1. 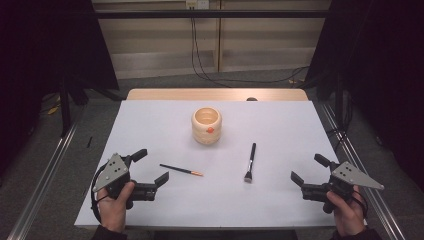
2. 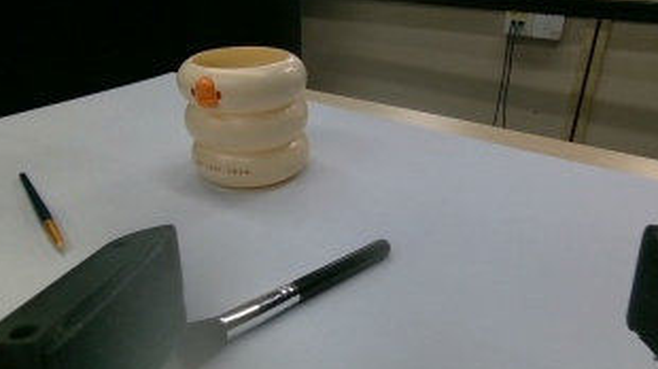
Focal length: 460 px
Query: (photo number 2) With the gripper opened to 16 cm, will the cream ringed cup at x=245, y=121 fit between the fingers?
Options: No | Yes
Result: Yes
